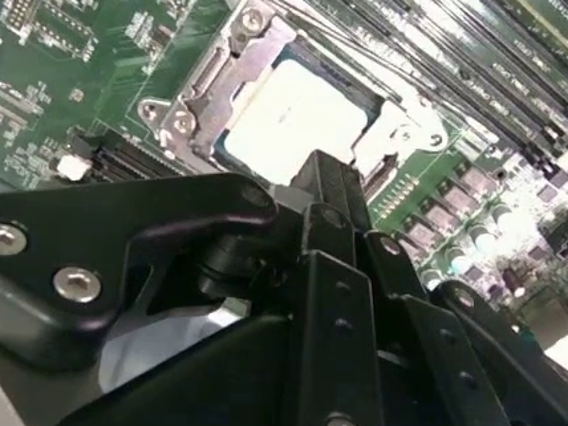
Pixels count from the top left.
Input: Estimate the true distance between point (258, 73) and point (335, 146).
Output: About 0.039 m, straight-line.
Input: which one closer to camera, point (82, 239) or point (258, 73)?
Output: It looks like point (82, 239) is nearer.
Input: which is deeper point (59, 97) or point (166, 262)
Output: I'd go with point (59, 97).
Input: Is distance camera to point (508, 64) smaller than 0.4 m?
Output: yes
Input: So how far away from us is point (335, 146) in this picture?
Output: Around 0.198 m.
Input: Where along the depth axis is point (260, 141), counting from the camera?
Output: It's roughly 0.197 m from the lens.
